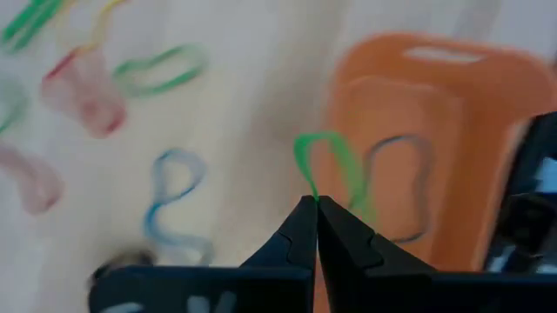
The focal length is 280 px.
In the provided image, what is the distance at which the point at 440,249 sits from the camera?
24.2cm

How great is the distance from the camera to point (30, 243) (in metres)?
0.264

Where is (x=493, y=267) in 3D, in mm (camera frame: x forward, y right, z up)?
(255, 194, -99)

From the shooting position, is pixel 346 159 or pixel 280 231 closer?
pixel 280 231

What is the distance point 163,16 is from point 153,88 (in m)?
0.061

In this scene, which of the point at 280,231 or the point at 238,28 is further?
the point at 238,28

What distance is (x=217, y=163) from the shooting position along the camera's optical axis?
0.829ft

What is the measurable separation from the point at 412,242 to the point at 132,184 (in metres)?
0.261

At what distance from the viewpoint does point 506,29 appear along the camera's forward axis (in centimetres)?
23.6

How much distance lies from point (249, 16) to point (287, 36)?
3.6cm

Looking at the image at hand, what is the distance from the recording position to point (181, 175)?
0.834 ft

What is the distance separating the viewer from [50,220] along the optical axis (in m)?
0.261

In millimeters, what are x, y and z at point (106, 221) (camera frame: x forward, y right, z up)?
(261, -163, -57)

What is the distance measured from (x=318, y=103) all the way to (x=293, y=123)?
28 mm

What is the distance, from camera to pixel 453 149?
24.5 cm

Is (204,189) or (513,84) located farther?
(204,189)

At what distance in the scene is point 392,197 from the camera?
252 mm

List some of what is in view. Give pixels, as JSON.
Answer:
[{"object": "green rubber band", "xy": [326, 165]}]
